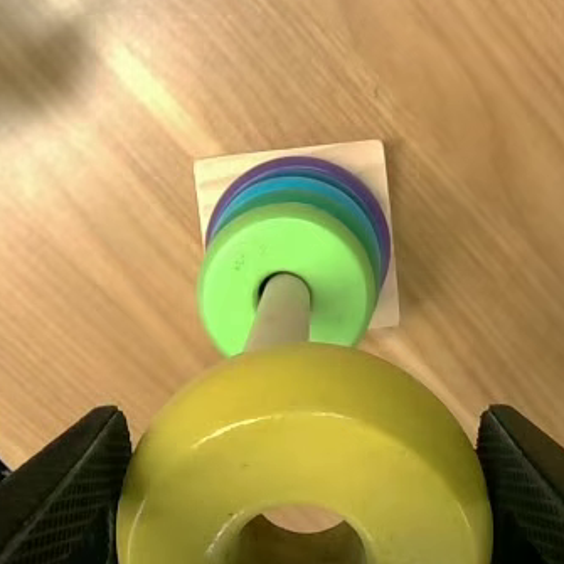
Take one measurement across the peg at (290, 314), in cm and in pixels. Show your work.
Physical span: about 1.3 cm
Edge pixels: (256, 311), (310, 316)
Span in the image = sqrt((310 - 256)^2 + (316 - 311)^2) = 54 px
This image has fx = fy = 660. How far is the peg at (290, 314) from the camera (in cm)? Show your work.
Distance from the camera = focal length * physical span / span in the image = 660 * 1.3 / 54 = 15.9 cm
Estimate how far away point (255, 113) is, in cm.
30.2
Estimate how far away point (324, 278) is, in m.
0.188
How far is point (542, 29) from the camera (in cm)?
29.6
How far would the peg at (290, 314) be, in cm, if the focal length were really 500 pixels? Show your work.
Distance from the camera = focal length * physical span / span in the image = 500 * 1.3 / 54 = 12.0 cm
